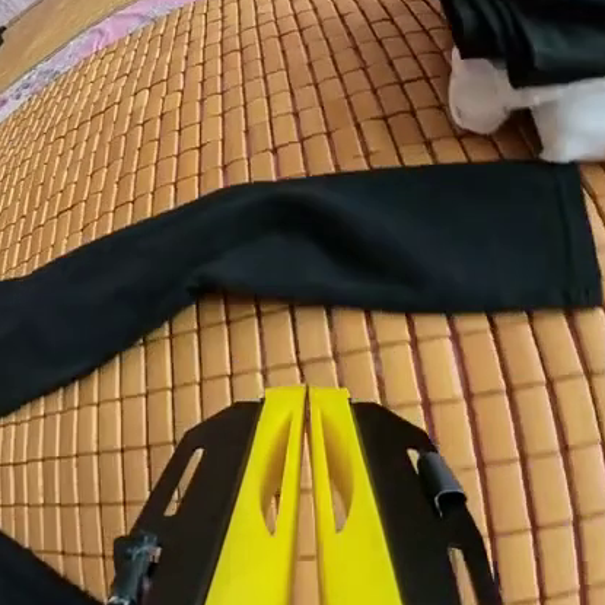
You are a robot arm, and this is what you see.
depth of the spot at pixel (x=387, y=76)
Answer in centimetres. approx. 36 cm
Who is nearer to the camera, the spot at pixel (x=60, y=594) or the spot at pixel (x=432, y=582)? the spot at pixel (x=432, y=582)
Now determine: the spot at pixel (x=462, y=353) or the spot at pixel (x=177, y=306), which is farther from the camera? the spot at pixel (x=177, y=306)
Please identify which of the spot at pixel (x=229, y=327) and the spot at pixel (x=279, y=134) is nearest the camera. the spot at pixel (x=229, y=327)
